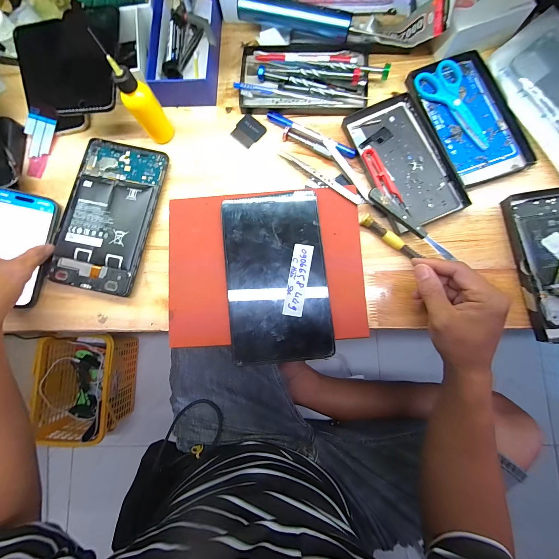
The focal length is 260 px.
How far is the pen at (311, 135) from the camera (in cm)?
34.4
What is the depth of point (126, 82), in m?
0.297
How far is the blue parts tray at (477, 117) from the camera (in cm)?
34.1
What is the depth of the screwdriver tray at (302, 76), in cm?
35.7
